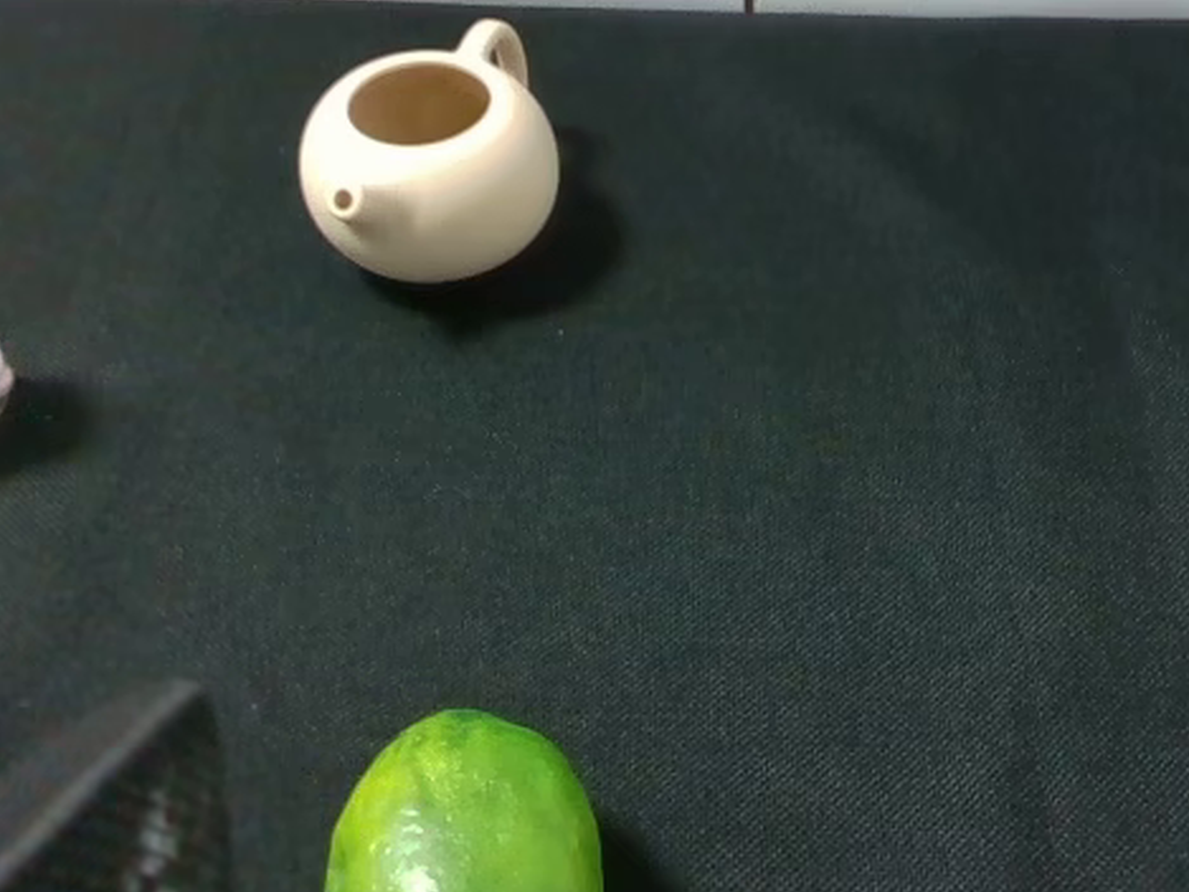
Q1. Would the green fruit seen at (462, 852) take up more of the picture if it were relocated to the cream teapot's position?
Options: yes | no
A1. no

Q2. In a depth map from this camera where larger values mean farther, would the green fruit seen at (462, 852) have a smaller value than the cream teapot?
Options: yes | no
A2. yes

